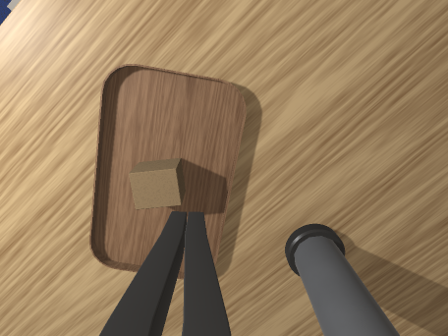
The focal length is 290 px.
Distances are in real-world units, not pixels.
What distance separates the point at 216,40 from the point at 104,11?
15.2 cm

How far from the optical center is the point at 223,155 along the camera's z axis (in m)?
0.423

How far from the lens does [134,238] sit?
1.512ft

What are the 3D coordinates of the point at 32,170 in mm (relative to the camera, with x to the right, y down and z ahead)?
(-289, 3, 425)

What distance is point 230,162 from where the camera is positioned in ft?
1.399

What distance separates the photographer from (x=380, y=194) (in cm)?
45.1

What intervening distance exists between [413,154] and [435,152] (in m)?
0.033

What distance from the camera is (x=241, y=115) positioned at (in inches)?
15.95

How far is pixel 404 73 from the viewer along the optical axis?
1.301ft

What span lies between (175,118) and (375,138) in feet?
0.963

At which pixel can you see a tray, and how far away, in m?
(161,131), 0.409 m

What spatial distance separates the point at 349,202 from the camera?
454mm

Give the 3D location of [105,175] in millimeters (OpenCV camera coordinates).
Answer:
(-179, 10, 428)

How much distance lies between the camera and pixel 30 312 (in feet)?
1.652

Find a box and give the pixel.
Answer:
(157, 184)

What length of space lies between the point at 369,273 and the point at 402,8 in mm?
404
